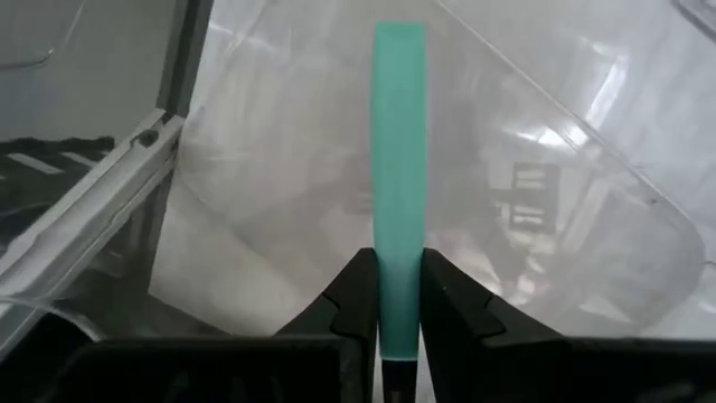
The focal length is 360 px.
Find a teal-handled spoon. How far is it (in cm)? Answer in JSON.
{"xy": [399, 168], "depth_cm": 9.4}
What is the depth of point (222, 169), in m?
0.188
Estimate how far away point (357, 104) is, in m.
0.167
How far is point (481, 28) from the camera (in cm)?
15.0
